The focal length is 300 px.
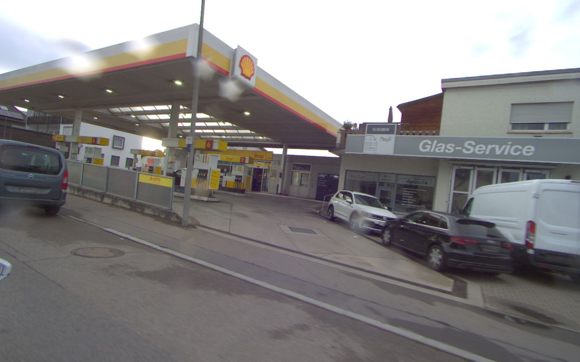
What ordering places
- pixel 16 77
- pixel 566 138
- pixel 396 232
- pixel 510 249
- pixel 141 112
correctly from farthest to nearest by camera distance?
pixel 141 112
pixel 16 77
pixel 566 138
pixel 396 232
pixel 510 249

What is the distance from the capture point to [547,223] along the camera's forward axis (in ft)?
23.4

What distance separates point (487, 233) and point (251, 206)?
1073cm

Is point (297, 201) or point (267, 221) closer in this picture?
point (267, 221)

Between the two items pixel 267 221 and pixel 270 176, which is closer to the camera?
pixel 267 221

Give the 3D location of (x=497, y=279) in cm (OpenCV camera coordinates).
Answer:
(509, 214, 735)

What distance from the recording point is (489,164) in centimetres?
1305

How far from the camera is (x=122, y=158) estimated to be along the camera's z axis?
41.0m

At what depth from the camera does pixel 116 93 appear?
16034mm

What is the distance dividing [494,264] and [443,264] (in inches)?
41.7

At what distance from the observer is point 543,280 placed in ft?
25.7

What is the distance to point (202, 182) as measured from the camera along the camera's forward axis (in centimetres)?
1458

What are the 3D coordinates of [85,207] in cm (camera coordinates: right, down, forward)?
(-691, 59, 1002)

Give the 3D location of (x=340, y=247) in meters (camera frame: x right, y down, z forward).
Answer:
(1.43, 1.65, 8.72)

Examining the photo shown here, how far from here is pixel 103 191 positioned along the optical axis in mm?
11577

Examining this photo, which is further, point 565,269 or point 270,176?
point 270,176

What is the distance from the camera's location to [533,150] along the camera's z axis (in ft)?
38.4

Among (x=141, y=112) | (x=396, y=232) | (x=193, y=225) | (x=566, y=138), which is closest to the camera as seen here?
(x=193, y=225)

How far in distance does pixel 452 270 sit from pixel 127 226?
858 centimetres

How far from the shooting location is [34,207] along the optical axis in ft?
25.0

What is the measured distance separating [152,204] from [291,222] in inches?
209

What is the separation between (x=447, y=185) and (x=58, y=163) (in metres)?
15.0

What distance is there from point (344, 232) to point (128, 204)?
7.97 m
